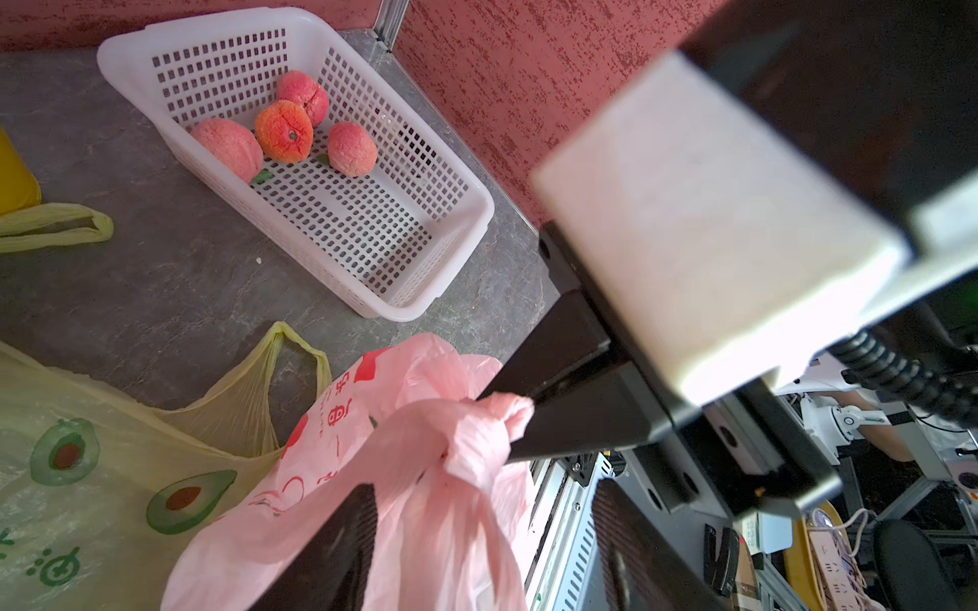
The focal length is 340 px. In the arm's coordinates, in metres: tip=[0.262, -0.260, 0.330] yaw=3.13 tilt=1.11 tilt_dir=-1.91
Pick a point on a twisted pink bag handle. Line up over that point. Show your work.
Twisted pink bag handle: at (516, 418)
Going straight down, the gripper lands at: (303, 515)
Error right in the picture: about 0.005 m
Error up in the picture: about 0.018 m
Picture right, in the arm's axes = (cos(yaw), sin(yaw)) = (cos(3.13), sin(3.13)) = (-1.000, 0.012)
Picture up, in the arm's axes = (-sin(yaw), cos(yaw)) = (-0.012, -1.000)
Move = error right * picture right + error up * picture up = 0.005 * (-1.000, 0.012) + 0.018 * (-0.012, -1.000) = (-0.005, -0.018) m
New position = tip + move = (0.262, -0.260) + (-0.005, -0.018) = (0.257, -0.278) m
Distance to move = sqrt((-0.005)^2 + (-0.018)^2) = 0.019 m
Already lined up (within 0.02 m)? 0.019 < 0.02, so yes
